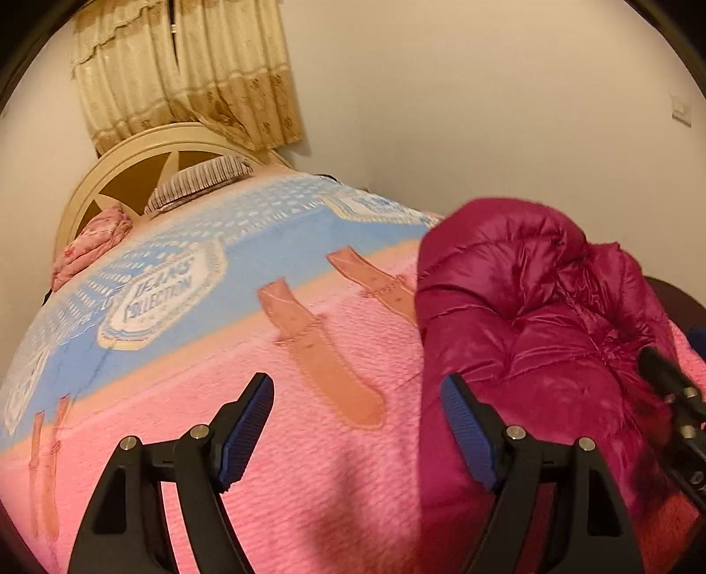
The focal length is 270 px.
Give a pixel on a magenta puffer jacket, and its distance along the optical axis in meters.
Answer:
[530, 318], 0.180 meters

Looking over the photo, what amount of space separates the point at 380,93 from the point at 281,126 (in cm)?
68.5

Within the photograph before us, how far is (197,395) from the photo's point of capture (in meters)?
0.259

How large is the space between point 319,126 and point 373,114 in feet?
1.306

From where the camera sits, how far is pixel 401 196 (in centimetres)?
184.8

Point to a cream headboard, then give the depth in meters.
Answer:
[146, 155], 1.145 meters

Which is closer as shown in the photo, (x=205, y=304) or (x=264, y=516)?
(x=264, y=516)

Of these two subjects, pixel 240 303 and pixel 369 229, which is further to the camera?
pixel 369 229

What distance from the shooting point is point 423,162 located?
4.909 feet

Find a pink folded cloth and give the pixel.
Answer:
(93, 243)

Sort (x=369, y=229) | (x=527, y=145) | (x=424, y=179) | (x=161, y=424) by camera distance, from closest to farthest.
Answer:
(x=161, y=424) < (x=369, y=229) < (x=527, y=145) < (x=424, y=179)

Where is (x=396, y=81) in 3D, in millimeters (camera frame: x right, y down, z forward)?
(242, -1349, 1244)

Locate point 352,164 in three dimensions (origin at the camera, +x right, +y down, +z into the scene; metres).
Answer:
(-0.023, -1.085, 1.938)

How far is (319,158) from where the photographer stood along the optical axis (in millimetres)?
1805

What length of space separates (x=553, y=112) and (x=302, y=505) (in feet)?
4.359

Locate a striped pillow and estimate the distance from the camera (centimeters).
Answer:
[199, 181], 119.5 centimeters

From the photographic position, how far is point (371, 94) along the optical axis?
146.9cm

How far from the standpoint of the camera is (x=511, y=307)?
0.188 meters

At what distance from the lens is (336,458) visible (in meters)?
0.193

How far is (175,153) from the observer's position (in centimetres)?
125.0

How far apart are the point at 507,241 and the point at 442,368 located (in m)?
0.119
